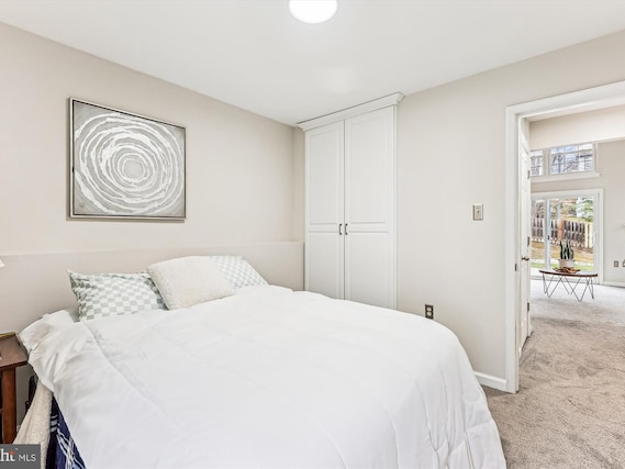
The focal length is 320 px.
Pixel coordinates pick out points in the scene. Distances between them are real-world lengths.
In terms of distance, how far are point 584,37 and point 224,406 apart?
110 inches

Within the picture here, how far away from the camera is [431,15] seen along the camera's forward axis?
1.78 m

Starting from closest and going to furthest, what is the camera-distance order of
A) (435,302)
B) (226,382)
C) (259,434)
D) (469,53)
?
1. (259,434)
2. (226,382)
3. (469,53)
4. (435,302)

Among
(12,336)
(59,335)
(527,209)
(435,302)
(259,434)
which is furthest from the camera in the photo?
(527,209)

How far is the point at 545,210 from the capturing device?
7.41 metres

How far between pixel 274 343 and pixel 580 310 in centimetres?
511

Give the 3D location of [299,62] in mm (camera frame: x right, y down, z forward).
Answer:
(-93, -1221, 2267)

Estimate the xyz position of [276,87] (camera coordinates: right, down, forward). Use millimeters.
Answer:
(-302, -1229, 2676)

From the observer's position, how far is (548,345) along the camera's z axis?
3.21 metres

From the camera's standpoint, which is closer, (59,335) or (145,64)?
(59,335)

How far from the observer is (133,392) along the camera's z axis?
100cm

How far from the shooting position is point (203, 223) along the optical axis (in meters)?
2.84

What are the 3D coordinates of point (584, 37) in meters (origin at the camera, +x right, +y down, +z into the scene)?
(1.70, -1.22, 1.97)

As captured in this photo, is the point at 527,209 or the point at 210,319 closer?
the point at 210,319

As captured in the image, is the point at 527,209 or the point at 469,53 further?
the point at 527,209

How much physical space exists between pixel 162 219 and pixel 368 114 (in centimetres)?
205

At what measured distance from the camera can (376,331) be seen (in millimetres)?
1521

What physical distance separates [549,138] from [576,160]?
419 cm

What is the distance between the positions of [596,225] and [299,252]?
654cm

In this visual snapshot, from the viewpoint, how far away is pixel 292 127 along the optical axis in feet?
12.3

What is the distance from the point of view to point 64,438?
1226 mm

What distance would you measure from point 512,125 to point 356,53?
1.22 meters

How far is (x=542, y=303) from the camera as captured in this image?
4.93m
